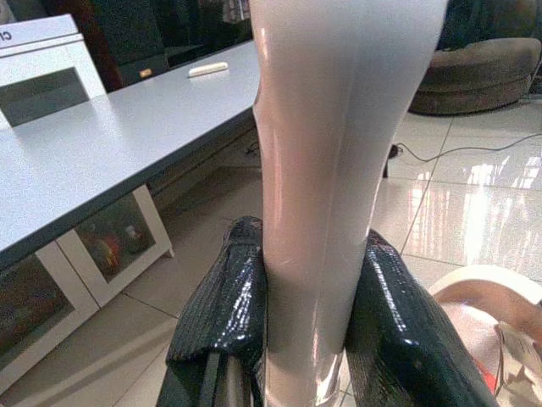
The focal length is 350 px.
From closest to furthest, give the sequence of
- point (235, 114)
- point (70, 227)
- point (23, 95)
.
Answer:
point (70, 227)
point (235, 114)
point (23, 95)

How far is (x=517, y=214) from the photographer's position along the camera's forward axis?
1.15 meters

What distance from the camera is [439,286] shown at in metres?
0.53

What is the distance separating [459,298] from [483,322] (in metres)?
0.05

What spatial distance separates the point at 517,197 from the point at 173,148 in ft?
4.11

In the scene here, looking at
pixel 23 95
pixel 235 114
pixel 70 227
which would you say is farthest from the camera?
pixel 23 95

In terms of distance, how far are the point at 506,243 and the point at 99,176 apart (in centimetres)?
113.0

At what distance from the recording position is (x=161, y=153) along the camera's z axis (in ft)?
1.55

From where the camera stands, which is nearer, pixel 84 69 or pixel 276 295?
pixel 276 295

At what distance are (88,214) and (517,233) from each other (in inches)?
47.16

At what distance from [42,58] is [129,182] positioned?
744 mm

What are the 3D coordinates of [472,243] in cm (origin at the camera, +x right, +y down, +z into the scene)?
(62.7, 12.4, 108.3)

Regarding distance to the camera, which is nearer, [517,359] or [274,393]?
[274,393]

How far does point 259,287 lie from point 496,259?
3.821 feet

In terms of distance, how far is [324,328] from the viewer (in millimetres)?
76

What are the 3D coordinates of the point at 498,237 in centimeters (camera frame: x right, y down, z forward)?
(70.7, 10.5, 108.2)

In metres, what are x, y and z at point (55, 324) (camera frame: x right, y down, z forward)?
(-0.638, 0.351, 1.011)

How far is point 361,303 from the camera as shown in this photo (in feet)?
0.23

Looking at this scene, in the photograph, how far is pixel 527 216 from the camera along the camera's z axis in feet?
3.72

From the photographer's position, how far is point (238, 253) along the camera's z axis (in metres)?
0.07

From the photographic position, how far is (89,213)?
15.72 inches

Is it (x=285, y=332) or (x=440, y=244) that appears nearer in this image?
(x=285, y=332)

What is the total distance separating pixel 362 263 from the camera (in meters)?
0.07
